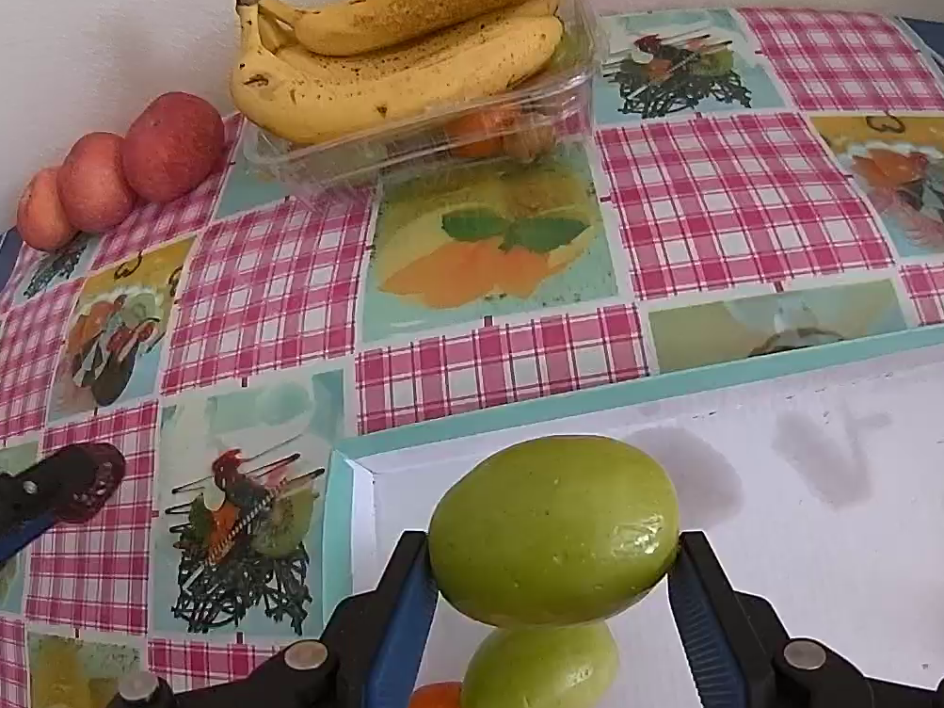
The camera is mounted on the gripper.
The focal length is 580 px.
With fingers that open to 0.02 metres, is the green fruit at (x=558, y=530) too wide for the gripper to close around it? Yes
Measured against the green fruit at (x=558, y=530), does the tray at (x=892, y=483) sit left or right in the frame? Right
Suppose the tray at (x=892, y=483) doesn't move. Would the green fruit at (x=558, y=530) have to travel farther from the camera or closer to the camera to reach it? Farther
